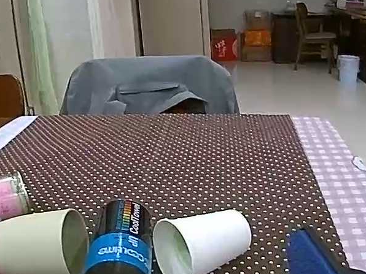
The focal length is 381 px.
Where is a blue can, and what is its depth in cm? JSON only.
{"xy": [118, 261], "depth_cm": 32.0}
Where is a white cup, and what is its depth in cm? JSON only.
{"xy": [201, 246], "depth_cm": 34.0}
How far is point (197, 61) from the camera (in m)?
1.057
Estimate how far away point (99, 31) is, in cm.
247.6
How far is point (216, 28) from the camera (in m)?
4.933
